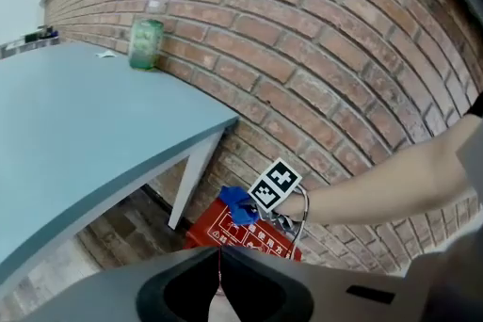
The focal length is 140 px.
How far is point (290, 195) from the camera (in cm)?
27.4
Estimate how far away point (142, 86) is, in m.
0.268
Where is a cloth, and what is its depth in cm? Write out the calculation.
Pixel: (238, 204)
Endpoints: (228, 186), (251, 224)
Size in pixels = √((251 - 228)² + (224 - 186)²) = 44 px
Actual size ≈ 13.2 cm
Depth = focal length · actual size / size in pixels = 140 · 13.2 / 44 = 42.0 cm
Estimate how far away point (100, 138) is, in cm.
14.1
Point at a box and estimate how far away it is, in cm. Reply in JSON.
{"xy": [240, 236], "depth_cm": 39.0}
